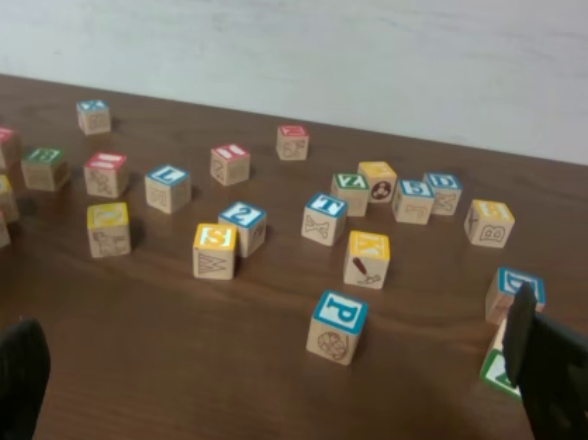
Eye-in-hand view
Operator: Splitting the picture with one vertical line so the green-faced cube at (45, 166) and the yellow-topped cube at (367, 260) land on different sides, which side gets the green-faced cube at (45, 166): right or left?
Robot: left
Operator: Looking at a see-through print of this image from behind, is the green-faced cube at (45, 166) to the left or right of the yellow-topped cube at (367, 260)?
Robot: right
